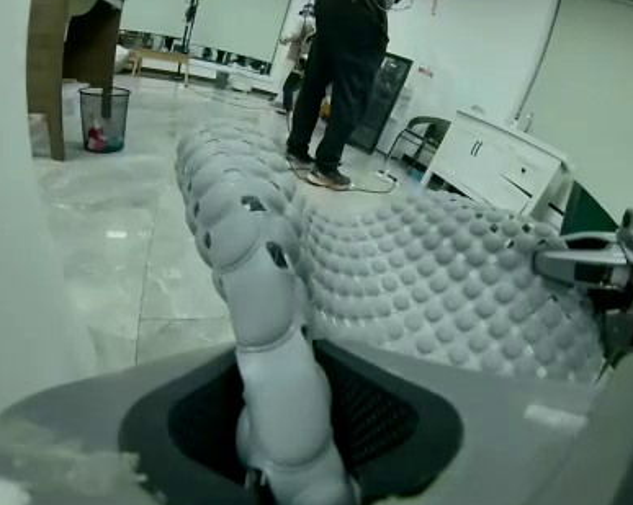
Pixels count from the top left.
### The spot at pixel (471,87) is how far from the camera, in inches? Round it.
It's roughly 83 in from the lens.

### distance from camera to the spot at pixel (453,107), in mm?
The camera is 2298 mm from the spot at pixel (453,107).

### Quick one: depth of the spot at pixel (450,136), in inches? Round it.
It's about 71 in away.

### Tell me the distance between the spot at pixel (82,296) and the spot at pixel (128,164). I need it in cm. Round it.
It comes to 58 cm.

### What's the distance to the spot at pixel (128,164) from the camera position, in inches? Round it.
I'd say 27 in.

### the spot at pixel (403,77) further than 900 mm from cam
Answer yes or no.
yes

